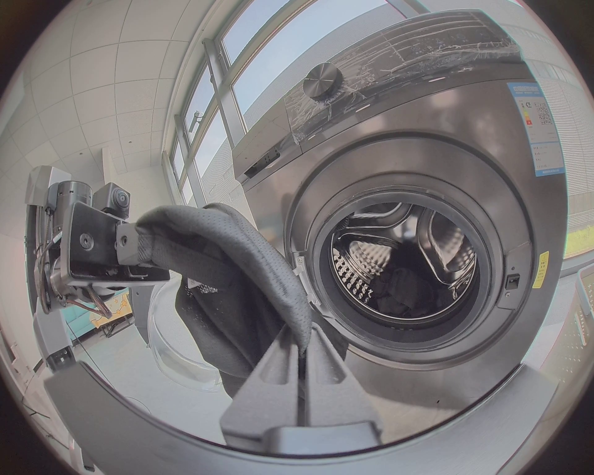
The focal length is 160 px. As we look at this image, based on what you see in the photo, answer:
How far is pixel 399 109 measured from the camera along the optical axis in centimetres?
13.6

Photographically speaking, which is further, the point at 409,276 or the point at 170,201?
the point at 170,201

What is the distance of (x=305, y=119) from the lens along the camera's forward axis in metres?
0.207

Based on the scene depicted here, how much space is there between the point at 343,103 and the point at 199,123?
2337 mm

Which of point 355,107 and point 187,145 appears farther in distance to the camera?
point 187,145

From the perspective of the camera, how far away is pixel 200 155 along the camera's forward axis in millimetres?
1962

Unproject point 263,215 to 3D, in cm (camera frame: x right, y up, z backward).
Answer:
(-7.9, 5.1, -37.0)

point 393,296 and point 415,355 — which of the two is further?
point 393,296

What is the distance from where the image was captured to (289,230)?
338 mm

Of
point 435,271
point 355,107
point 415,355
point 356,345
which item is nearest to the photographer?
point 355,107

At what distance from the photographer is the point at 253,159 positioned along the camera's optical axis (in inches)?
12.12

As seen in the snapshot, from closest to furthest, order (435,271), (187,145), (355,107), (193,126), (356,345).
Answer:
(355,107)
(356,345)
(435,271)
(193,126)
(187,145)

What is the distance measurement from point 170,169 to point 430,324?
4348 mm

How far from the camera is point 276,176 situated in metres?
0.299

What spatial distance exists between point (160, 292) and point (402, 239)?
2.150 ft

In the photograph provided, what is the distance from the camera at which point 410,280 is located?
339mm

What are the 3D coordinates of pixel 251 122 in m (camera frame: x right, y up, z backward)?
(-0.399, 0.983, -1.171)

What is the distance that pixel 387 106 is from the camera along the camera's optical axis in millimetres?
142

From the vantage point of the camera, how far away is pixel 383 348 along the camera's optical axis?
284 millimetres

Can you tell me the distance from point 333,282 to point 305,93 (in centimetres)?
36.5

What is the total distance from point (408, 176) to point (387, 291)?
1.014 feet

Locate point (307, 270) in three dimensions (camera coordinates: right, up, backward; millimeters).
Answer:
(22, -73, -351)

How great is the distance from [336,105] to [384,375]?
1.873 ft
